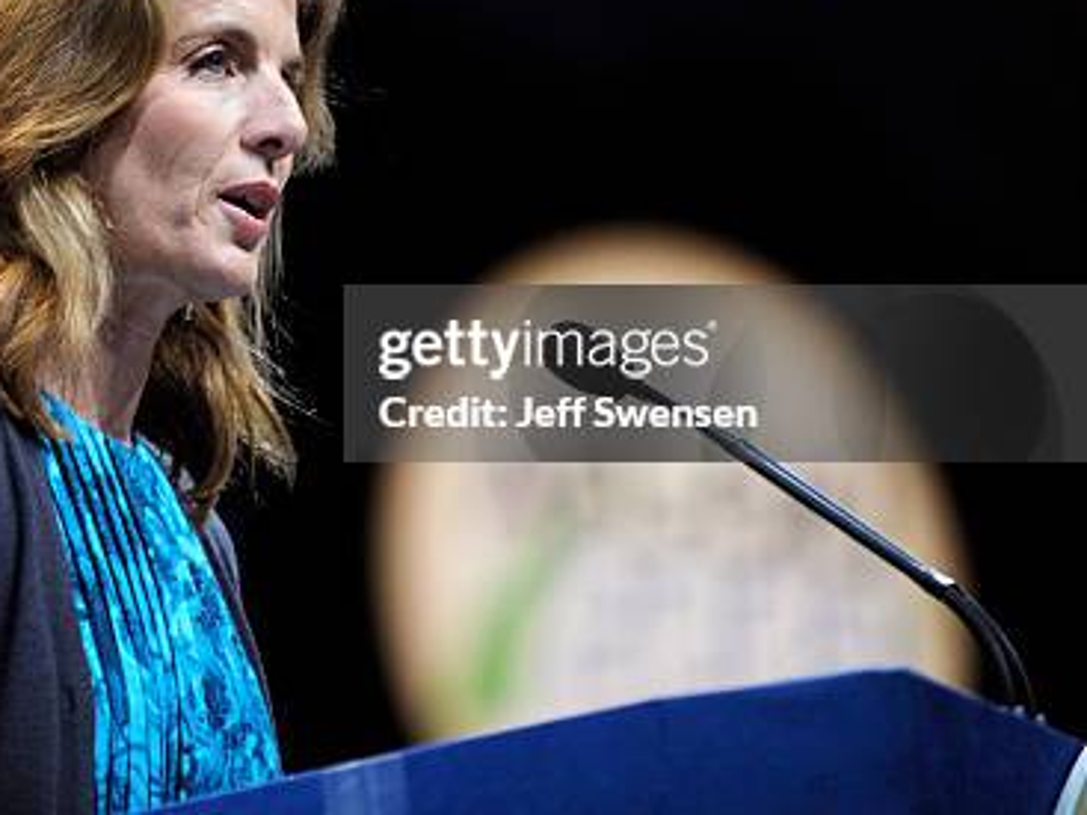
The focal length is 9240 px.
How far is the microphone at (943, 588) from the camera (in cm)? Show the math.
Edges: (550, 329), (1029, 676)
Physical size parallel to the image plane ≈ 28.5 cm
Apparent size = sqrt((1029 - 550)^2 + (676 - 329)^2) = 591 px
Distance from the camera = focal length * physical size / apparent size = 9240 * 28.5 / 591 = 445.6 cm
